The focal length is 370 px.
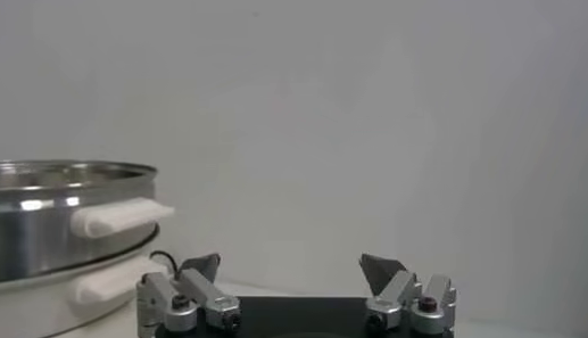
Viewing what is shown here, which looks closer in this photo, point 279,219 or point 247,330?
point 247,330

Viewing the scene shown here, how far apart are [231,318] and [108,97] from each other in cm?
68.8

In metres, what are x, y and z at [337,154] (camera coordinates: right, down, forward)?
(0.067, -0.023, 0.593)

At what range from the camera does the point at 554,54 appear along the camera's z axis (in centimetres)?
50.1

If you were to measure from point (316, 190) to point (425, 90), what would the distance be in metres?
0.221

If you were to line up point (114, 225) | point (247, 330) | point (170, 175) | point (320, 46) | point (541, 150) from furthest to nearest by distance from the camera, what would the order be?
point (170, 175) > point (320, 46) > point (541, 150) > point (114, 225) > point (247, 330)

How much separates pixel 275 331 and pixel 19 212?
247 millimetres

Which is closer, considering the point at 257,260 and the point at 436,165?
the point at 436,165

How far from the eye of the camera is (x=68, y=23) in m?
0.725

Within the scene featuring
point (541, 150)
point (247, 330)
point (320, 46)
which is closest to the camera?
point (247, 330)

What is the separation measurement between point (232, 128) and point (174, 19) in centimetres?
22.6

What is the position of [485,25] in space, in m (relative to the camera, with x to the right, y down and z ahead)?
(0.259, -0.195, 0.521)

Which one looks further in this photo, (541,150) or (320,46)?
(320,46)

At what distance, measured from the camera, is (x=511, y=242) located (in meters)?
0.534

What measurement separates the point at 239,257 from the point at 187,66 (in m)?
0.352

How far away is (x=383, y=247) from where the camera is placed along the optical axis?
1.913 ft

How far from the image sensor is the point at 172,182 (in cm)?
68.0

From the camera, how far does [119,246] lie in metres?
0.350

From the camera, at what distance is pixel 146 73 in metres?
0.681

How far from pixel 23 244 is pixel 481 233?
0.549m

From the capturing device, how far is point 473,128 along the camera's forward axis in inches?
21.04

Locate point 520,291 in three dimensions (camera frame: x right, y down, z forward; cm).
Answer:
(31.8, 17.3, 53.7)

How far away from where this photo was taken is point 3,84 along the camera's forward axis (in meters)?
0.784
